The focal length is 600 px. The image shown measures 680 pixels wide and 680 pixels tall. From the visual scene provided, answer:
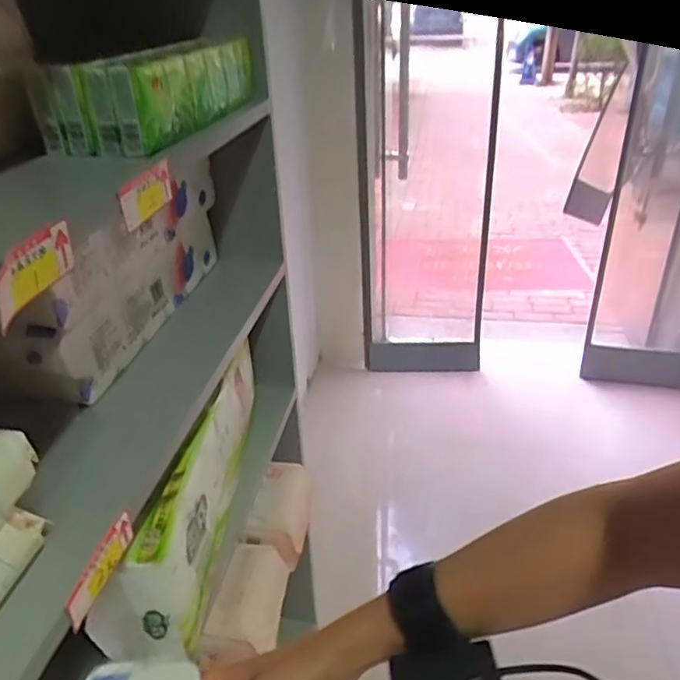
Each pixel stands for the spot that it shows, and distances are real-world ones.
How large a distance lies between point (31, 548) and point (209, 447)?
297 mm

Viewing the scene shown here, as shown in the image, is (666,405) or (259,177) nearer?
(259,177)

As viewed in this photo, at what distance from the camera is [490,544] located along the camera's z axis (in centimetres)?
42.1

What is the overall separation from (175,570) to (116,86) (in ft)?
1.47

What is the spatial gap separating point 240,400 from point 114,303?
27.8cm

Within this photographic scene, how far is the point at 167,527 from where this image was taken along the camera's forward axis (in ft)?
1.94

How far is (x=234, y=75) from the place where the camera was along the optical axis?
2.486ft

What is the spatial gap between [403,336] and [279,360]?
1905 millimetres

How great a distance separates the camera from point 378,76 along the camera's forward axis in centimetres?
203.3

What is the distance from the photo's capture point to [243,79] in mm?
781

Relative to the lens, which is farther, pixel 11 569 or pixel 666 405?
pixel 666 405

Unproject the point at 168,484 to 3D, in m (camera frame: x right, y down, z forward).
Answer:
(-0.180, 0.152, 0.634)

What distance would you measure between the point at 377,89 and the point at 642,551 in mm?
1960

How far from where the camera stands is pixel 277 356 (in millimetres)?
1029

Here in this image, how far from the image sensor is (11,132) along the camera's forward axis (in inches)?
21.66

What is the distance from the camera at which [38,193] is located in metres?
0.54

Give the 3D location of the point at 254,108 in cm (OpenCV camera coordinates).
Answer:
(-11.3, -30.4, 79.5)

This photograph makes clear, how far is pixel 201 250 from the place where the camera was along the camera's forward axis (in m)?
0.90

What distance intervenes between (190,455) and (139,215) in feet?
0.99

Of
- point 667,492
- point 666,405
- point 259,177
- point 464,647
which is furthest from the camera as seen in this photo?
point 666,405

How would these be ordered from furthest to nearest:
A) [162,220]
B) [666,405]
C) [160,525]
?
[666,405], [162,220], [160,525]

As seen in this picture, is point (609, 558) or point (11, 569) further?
point (11, 569)

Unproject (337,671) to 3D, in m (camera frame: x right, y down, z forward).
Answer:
(-0.002, 0.238, 0.433)
